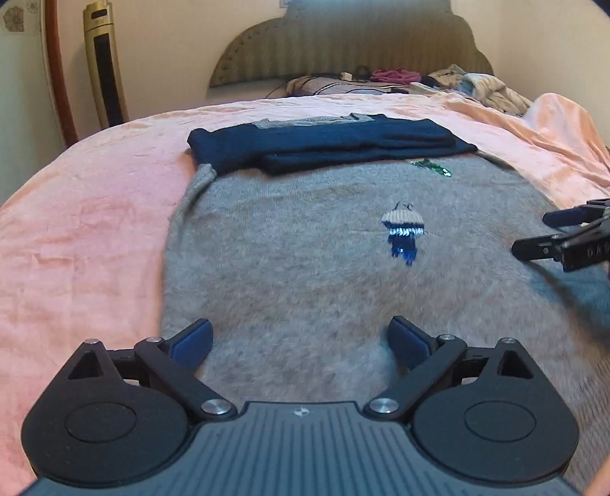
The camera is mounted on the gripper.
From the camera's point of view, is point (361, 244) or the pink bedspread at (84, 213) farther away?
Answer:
pink bedspread at (84, 213)
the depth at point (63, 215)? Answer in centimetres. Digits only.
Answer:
24.1
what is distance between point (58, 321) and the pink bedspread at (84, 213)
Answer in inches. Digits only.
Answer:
6.0
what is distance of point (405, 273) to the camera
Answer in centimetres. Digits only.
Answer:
17.2
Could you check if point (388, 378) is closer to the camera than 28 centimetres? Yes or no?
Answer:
Yes
